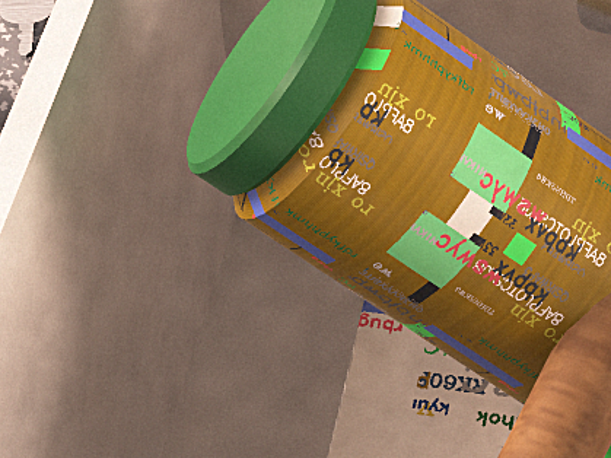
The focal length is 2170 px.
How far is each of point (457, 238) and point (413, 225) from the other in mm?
12

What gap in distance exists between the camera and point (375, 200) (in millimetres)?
564

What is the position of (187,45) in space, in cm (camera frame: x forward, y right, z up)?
(73.9, -4.0, 6.2)

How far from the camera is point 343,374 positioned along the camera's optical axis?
0.801 m

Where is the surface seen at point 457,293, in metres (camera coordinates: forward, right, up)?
(0.579, 0.040, -0.017)

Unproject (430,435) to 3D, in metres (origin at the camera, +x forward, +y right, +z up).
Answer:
(0.641, 0.037, -0.061)

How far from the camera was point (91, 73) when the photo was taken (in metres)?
0.630

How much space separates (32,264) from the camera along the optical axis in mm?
599

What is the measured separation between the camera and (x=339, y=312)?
2.688 ft

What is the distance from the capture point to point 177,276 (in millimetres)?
769

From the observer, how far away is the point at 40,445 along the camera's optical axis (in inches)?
24.79

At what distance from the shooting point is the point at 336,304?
2.697ft

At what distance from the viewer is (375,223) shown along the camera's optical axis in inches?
22.34
